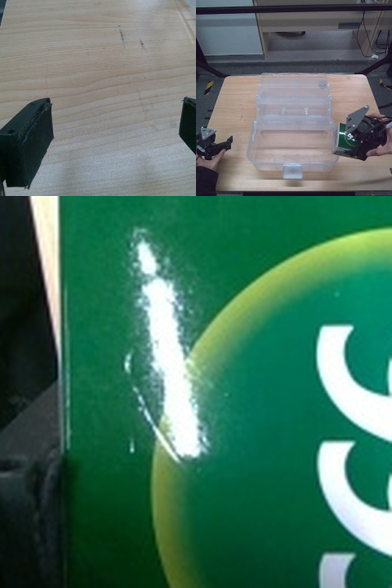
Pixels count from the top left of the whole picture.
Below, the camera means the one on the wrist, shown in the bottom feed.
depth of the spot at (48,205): 11.7 in
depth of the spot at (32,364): 15.1 in
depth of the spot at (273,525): 2.6 in
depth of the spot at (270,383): 2.5 in
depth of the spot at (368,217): 2.4 in
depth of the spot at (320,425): 2.5 in
